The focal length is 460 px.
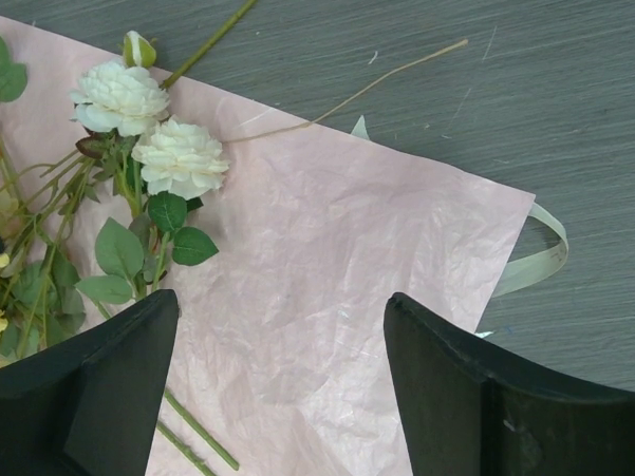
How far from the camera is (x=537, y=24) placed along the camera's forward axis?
1.228 feet

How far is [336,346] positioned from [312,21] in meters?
0.276

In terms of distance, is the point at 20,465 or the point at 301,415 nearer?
the point at 20,465

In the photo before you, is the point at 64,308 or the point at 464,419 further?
the point at 64,308

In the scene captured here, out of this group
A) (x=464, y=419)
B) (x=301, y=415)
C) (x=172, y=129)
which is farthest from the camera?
(x=301, y=415)

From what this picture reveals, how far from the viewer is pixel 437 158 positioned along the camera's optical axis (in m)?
0.384

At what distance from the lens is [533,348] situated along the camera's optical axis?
0.380 metres

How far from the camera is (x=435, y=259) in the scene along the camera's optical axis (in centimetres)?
36.4

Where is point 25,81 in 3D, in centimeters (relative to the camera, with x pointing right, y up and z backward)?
(-27.3, 14.6, -40.8)

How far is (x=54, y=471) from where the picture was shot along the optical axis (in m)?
0.069

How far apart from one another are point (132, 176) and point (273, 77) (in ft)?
0.482

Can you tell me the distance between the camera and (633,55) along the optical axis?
0.369m

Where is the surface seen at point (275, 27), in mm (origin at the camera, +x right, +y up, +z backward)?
(-37, 180, -391)

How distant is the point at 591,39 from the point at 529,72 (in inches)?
1.99

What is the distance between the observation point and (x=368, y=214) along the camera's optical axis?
374mm

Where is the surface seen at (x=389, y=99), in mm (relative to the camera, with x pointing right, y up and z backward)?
(59, 115, -385)

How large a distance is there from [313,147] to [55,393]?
336 mm

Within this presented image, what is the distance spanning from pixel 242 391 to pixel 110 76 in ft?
0.927

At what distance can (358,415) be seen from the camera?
383 millimetres

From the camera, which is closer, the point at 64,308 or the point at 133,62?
the point at 133,62

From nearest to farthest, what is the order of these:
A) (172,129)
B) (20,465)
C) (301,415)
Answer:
(20,465) < (172,129) < (301,415)

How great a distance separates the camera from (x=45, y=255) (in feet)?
1.305

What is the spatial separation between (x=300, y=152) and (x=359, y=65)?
87 mm
